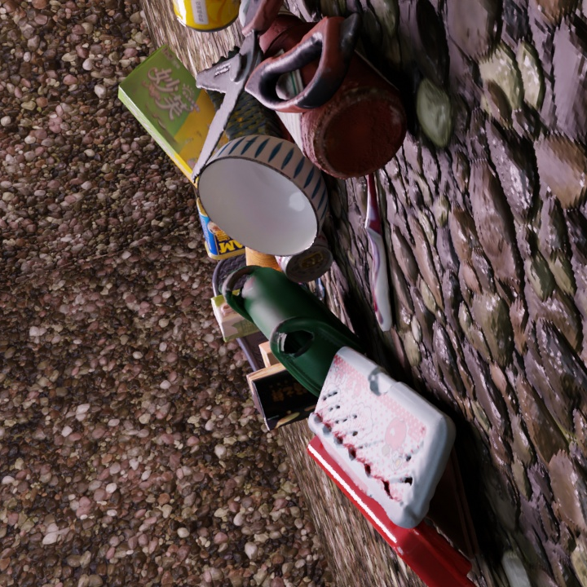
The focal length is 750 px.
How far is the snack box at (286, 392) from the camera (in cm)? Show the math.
Edges: (272, 365), (291, 422)
True size ≈ 6.5 cm
Size in pixels = sqrt((291 - 272)^2 + (422 - 365)^2) = 60 px
Depth = focal length * true size / size in pixels = 750 * 6.5 / 60 = 81.2 cm
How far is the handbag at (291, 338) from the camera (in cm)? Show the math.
Edges: (230, 273), (329, 368)
True size ≈ 13.2 cm
Size in pixels = sqrt((329 - 230)^2 + (368 - 273)^2) = 137 px
Depth = focal length * true size / size in pixels = 750 * 13.2 / 137 = 72.3 cm
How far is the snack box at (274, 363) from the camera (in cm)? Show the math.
Edges: (258, 345), (310, 409)
True size ≈ 11.2 cm
Size in pixels = sqrt((310 - 258)^2 + (409 - 345)^2) = 82 px
Depth = focal length * true size / size in pixels = 750 * 11.2 / 82 = 102.4 cm
